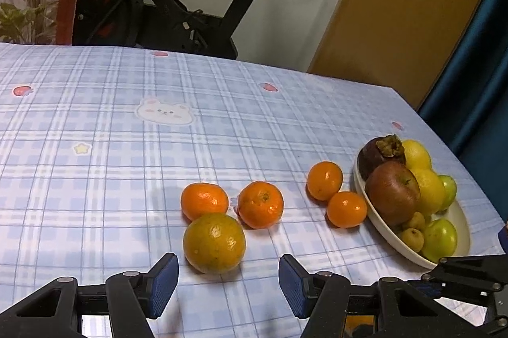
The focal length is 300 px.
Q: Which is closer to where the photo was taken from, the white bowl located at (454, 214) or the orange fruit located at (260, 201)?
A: The orange fruit.
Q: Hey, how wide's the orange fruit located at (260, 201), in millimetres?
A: 37 mm.
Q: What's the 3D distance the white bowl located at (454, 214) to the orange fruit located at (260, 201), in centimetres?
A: 30.9 cm.
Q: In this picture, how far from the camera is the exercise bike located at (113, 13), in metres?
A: 0.969 m.
